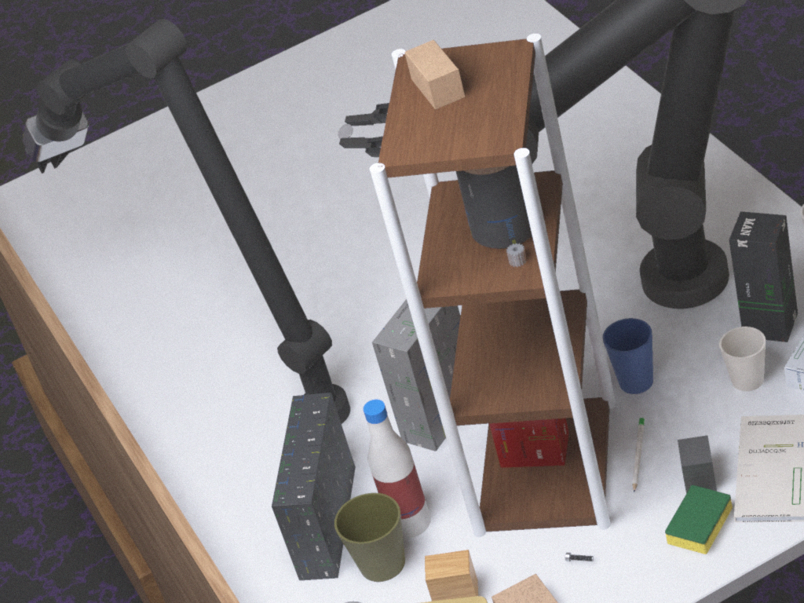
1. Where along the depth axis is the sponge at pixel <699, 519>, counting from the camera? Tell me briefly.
Measured from the camera, the sponge at pixel <699, 519> is 2.75 m away.
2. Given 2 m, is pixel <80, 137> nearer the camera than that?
No.
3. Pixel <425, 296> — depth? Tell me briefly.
From the lens, pixel <425, 296> is about 2.57 m away.
